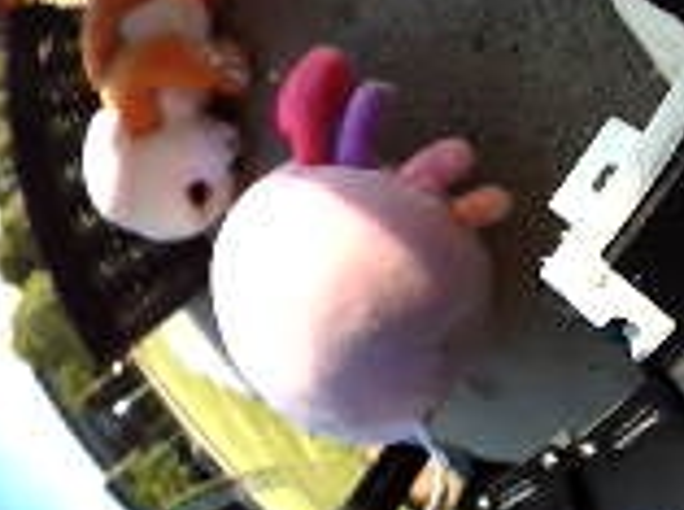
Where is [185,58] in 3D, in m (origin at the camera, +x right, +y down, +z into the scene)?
(-0.079, -0.089, 0.141)

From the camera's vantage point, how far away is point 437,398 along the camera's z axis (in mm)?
103

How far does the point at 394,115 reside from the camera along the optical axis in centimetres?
13.5

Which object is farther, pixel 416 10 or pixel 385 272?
pixel 416 10

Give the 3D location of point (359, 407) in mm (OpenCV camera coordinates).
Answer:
(3, 45, 94)

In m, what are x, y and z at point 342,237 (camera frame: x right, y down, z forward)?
(0.000, -0.004, 0.080)

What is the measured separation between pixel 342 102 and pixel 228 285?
6.7 cm

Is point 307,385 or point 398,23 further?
point 398,23

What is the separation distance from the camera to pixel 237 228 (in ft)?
0.353

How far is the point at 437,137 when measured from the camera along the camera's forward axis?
126 millimetres

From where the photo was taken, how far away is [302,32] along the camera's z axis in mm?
147

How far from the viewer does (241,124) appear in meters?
0.208

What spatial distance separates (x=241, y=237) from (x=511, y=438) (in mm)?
217

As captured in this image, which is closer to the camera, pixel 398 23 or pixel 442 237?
pixel 442 237

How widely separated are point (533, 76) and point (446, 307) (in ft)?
0.273

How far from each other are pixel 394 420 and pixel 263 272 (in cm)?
6.3

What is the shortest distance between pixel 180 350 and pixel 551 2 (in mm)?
898

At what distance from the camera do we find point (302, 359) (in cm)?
8.8

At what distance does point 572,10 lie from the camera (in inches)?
2.78

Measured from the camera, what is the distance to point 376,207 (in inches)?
3.19
